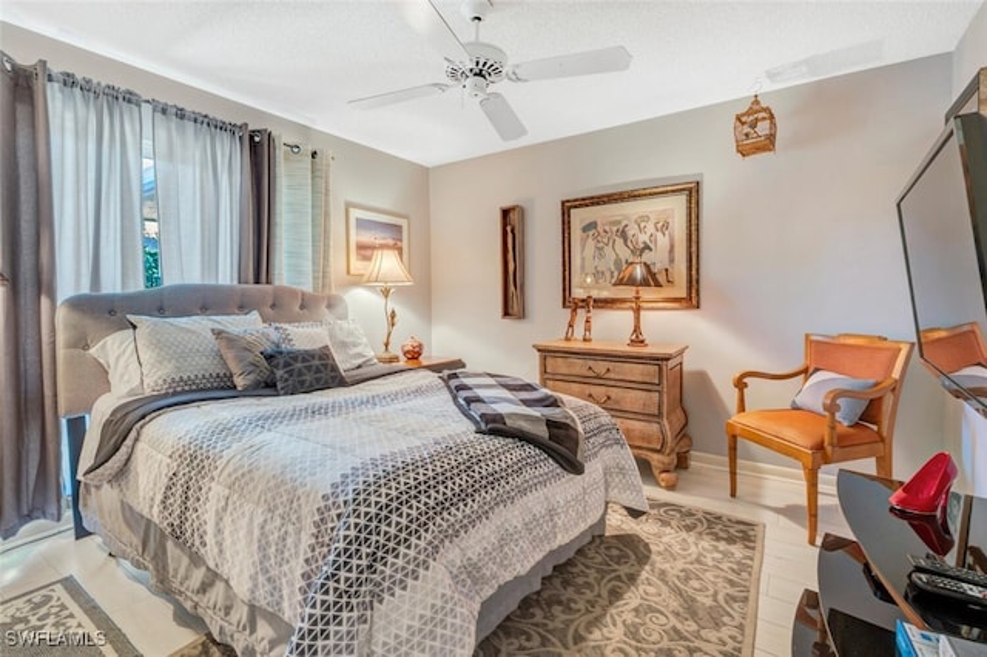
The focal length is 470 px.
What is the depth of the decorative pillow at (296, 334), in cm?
272.3
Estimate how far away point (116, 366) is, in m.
2.328
